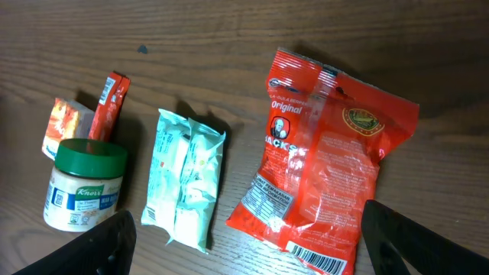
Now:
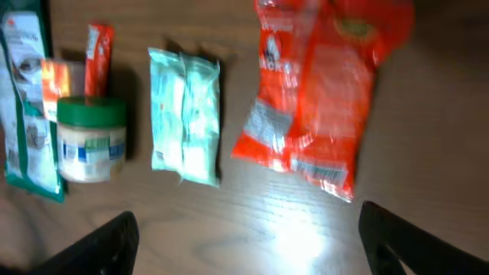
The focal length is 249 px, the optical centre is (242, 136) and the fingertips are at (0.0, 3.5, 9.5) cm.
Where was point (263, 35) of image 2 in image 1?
[272, 113]
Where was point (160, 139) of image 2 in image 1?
[154, 195]
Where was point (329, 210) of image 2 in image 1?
out of view
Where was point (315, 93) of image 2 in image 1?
[319, 178]
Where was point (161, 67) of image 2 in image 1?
[168, 124]
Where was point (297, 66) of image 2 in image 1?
[302, 148]
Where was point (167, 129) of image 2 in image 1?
[164, 187]
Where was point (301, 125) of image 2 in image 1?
[301, 207]
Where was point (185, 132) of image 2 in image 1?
[181, 193]
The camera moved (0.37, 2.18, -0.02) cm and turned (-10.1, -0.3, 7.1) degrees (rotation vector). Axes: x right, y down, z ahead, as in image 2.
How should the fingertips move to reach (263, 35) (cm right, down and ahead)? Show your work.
Match in image 1: (272, 113)
Lens distortion: small
Without the rotation = (272, 113) rotated by (10.1, 0.3, -7.1) degrees = (268, 64)
Shift in y = 64 - 35 = 29 px
Pixels from centre = 64 - 136 = -72 px
Depth = (focal length * move down - pixels from centre * move ahead) / shift = (249 * 2.18 - (-72) * (-0.02)) / 29 = (542.82 - 1.44) / 29 = 541.38 / 29 = 18.7 cm
Right of the camera = (x - centre x) * depth / focal length = (263 - 242) * 18.7 / 249 = 1.6 cm
Down from the camera = (y - centre y) * depth / focal length = (35 - 136) * 18.7 / 249 = -7.6 cm
Offset = (right, down, depth) - fingertips = (1.6, -7.6, 18.7) - (0.0, 3.5, 9.5) = (1.6, -11.1, 9.2) cm
Between the fingers? no
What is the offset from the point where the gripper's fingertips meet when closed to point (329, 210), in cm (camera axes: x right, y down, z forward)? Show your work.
Match in image 1: out of view, so can't triangulate
Depth ~ 22.6 cm
Right of the camera = (x - centre x) * depth / focal length = (329 - 242) * 22.6 / 249 = 7.9 cm
Down from the camera = (y - centre y) * depth / focal length = (210 - 136) * 22.6 / 249 = 6.7 cm
Offset = (right, down, depth) - fingertips = (7.9, 6.7, 22.6) - (0.0, 3.5, 9.5) = (7.9, 3.2, 13.1) cm
Between the fingers? no
